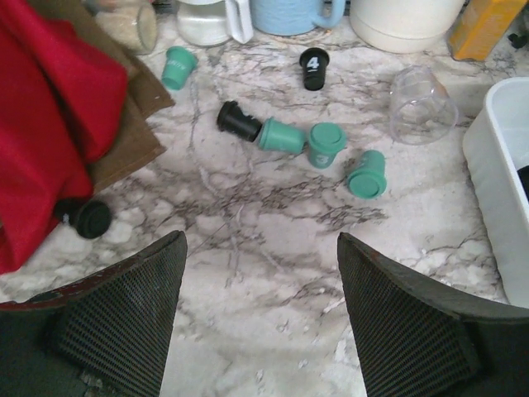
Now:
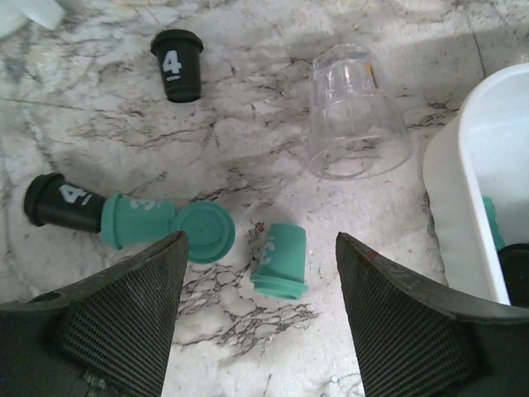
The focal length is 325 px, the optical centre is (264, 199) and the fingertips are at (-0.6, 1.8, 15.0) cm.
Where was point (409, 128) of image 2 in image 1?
[453, 125]
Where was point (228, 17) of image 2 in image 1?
[341, 56]
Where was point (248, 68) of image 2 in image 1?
[351, 80]
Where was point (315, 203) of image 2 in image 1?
[389, 154]
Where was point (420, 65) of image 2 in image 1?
[460, 96]
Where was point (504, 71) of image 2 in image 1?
[507, 80]
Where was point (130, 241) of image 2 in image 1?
[274, 145]
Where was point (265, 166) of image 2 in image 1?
[358, 130]
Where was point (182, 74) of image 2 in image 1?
[318, 69]
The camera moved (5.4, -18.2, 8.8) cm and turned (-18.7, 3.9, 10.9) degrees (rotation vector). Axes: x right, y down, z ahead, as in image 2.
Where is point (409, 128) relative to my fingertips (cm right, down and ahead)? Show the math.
Same point in image 1: (453, 125)
Lens distortion: small
With the camera's turn undone = (453, 125) rotated by (18.7, -3.9, -10.9) degrees = (422, -33)
Parallax in y = -33 - 128 = -161 px
Pixels from centre = -33 - 199 = -232 px
Depth = (focal length * move down - pixels from centre * move ahead) / parallax = (325 * (-18.2) - (-232) * 8.8) / (-161) = (-5915 - (-2041.6)) / (-161) = -3873.4 / (-161) = 24.1 cm
Right of the camera ≈ 10.9 cm
Down from the camera ≈ -5.3 cm
Offset = (right, down, depth) - fingertips = (10.9, -5.3, 24.1) - (-0.6, 1.8, 15.0) = (11.5, -7.1, 9.1) cm
Is that point where the fingertips would close? no
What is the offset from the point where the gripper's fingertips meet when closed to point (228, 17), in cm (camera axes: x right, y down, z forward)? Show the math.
Same point in image 1: (341, 56)
Lens distortion: small
With the camera's turn undone = (341, 56) rotated by (18.7, -3.9, -10.9) degrees = (287, -109)
Parallax in y = -109 - 17 = -126 px
Pixels from centre = -109 - 199 = -308 px
Depth = (focal length * move down - pixels from centre * move ahead) / parallax = (325 * (-18.2) - (-308) * 8.8) / (-126) = (-5915 - (-2710.4)) / (-126) = -3204.6 / (-126) = 25.4 cm
Right of the camera = (x - centre x) * depth / focal length = (228 - 264) * 25.4 / 325 = -2.8 cm
Down from the camera = (y - centre y) * depth / focal length = (17 - 199) * 25.4 / 325 = -14.2 cm
Offset = (right, down, depth) - fingertips = (-2.8, -14.2, 25.4) - (-0.6, 1.8, 15.0) = (-2.2, -16.0, 10.4) cm
Is that point where the fingertips would close? no
